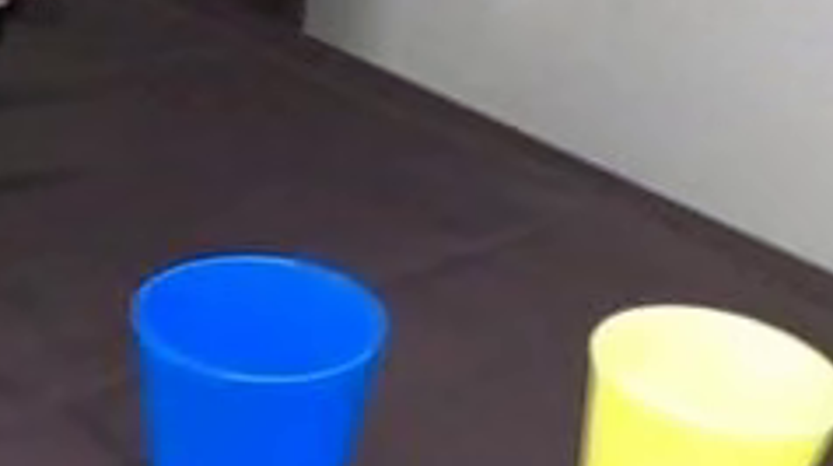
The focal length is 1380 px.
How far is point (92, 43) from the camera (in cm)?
76.2
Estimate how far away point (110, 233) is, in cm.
56.5
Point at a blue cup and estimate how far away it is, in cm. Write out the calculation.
Position in the image: (253, 411)
Endpoints: (140, 409), (363, 421)
Size in pixels = sqrt((363 - 140)**2 + (421 - 409)**2) = 223 px
Actual size ~ 5.7 cm
Depth = focal length * actual size / size in pixels = 1380 * 5.7 / 223 = 35.3 cm
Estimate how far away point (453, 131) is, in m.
0.702
